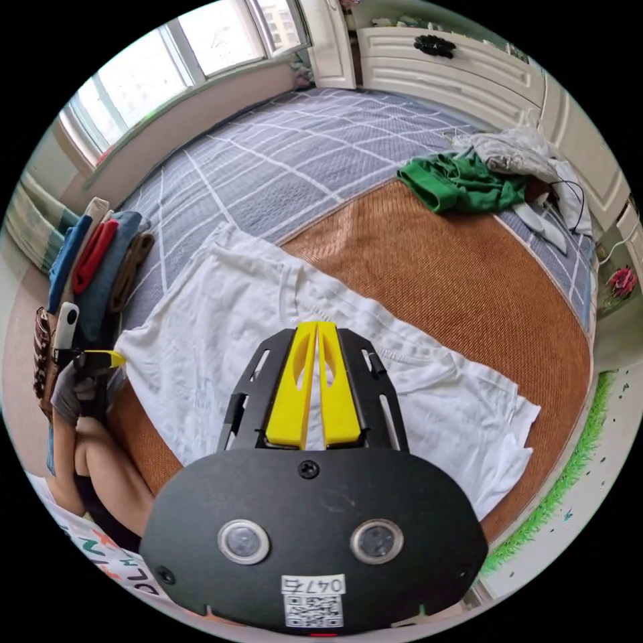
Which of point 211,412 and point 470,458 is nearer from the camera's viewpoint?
point 470,458

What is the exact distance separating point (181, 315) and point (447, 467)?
56.4 centimetres

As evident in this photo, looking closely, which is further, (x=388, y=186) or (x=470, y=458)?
(x=388, y=186)

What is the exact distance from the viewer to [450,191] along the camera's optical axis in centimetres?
28.8

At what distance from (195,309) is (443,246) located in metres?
0.527

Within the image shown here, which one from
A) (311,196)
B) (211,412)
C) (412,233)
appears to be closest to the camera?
(211,412)

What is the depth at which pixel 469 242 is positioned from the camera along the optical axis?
307 millimetres

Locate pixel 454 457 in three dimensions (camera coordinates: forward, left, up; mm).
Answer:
(197, -195, -196)

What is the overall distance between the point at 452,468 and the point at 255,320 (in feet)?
1.314

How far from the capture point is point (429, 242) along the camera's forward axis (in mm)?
321

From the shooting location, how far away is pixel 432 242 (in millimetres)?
320

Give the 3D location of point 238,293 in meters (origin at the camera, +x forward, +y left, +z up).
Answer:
(0.336, 0.163, 0.063)

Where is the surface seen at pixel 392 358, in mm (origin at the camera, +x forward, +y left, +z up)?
(264, -102, -47)

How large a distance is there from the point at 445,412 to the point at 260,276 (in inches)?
15.36

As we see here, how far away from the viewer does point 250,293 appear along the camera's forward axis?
33.1 centimetres

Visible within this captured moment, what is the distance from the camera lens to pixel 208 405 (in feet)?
0.905

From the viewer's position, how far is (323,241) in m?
0.359

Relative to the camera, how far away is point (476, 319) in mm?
268

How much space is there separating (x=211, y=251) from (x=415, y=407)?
1.733 feet

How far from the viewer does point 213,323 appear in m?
0.324

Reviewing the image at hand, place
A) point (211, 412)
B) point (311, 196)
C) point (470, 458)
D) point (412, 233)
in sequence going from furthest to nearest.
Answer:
point (311, 196) → point (412, 233) → point (211, 412) → point (470, 458)

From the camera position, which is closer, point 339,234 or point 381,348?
point 381,348

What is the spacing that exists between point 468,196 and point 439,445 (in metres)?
0.529
